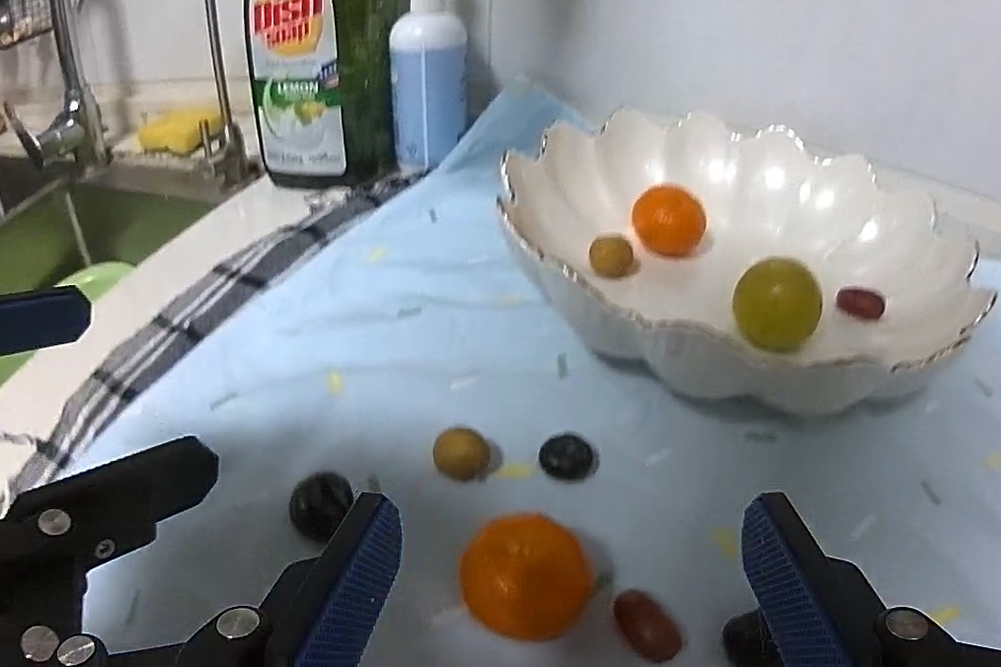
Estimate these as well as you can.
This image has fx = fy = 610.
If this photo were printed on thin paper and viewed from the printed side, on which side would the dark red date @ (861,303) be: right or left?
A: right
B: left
A: right
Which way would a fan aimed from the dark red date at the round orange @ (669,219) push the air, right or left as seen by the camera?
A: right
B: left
B: left
